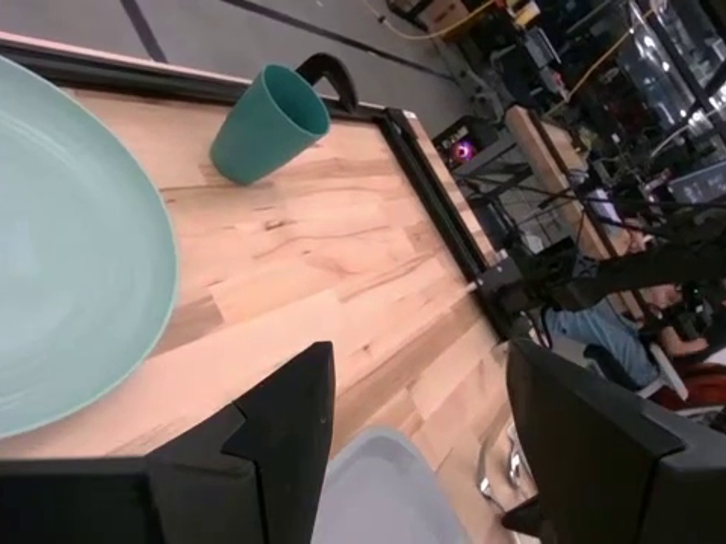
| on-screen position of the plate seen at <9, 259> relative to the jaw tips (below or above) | above |
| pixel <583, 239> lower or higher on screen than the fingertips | higher |
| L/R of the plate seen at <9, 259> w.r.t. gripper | left |
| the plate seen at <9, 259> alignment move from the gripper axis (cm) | left by 24 and down by 4 |
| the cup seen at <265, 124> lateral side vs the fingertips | left |
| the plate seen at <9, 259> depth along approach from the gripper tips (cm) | 19 |
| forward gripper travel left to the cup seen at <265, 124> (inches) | 14 |
